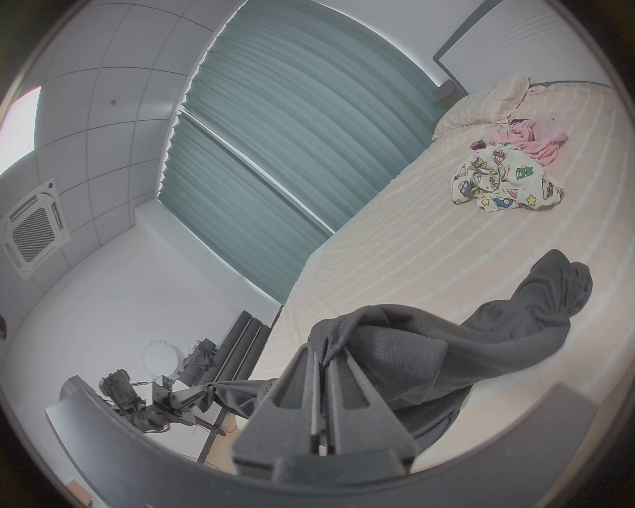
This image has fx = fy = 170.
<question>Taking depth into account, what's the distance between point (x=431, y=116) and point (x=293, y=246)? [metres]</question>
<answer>Point (x=293, y=246) lies at a distance from point (x=431, y=116) of about 2.035 m.</answer>
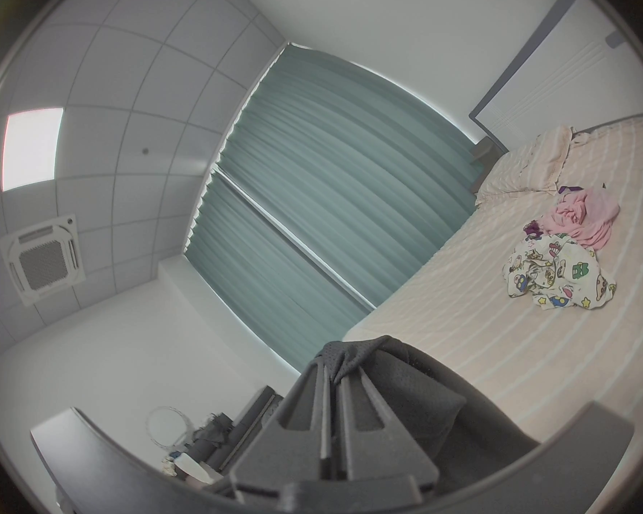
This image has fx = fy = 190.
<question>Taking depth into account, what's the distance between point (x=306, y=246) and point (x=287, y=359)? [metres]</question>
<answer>Point (x=287, y=359) lies at a distance from point (x=306, y=246) of about 1.727 m.</answer>
